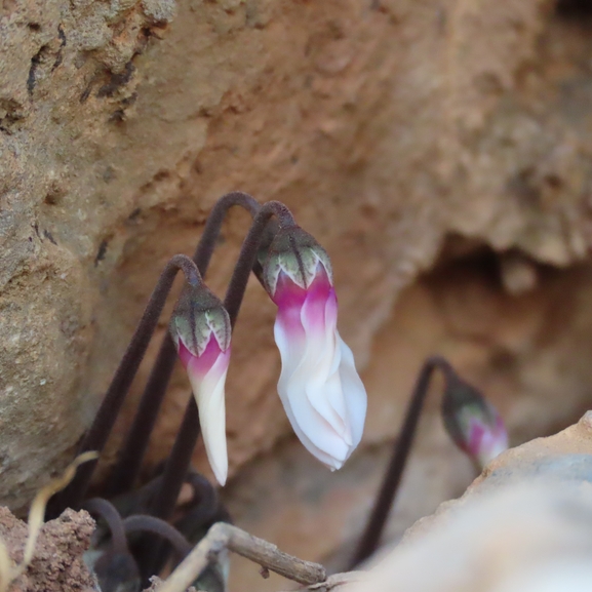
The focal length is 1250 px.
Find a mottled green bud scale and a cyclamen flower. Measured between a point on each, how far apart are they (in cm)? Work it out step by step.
Mottled green bud scale: pixel (200, 320), depth ≈ 10.8 cm
Cyclamen flower: pixel (313, 350), depth ≈ 10.8 cm
Gap across the image ≈ 1.0 cm
Depth gap = 10.8 − 10.8 = 0.0 cm
Distance = √(gap across the image² + depth gap²) = √(1.0² + 0.0²) = 1.0 cm
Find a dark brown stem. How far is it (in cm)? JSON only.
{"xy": [231, 306], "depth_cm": 11.7}
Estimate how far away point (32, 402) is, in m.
0.114
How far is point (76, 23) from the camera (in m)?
0.111
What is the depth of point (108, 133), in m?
0.118
